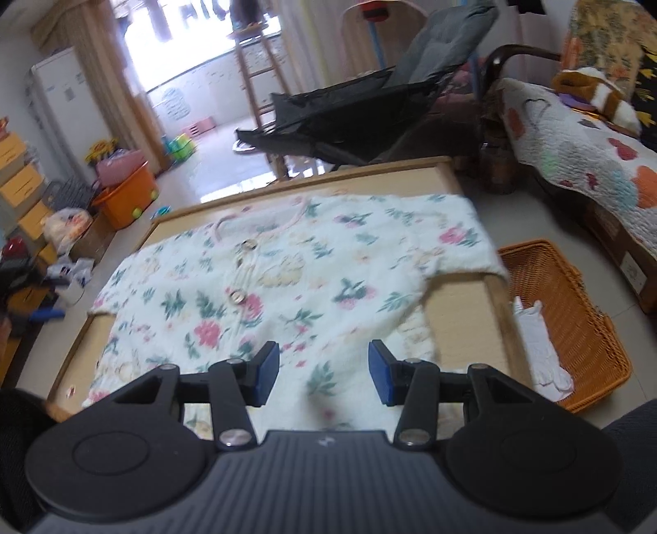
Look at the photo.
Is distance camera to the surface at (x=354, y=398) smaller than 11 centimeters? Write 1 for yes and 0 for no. 0
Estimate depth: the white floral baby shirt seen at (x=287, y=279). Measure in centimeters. 26.5 centimeters
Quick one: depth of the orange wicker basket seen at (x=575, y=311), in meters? 0.479 meters
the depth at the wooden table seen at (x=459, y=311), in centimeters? 20.7 centimeters
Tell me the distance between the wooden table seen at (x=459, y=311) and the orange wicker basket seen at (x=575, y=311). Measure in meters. 0.512 meters
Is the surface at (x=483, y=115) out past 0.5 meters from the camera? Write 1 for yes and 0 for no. 1
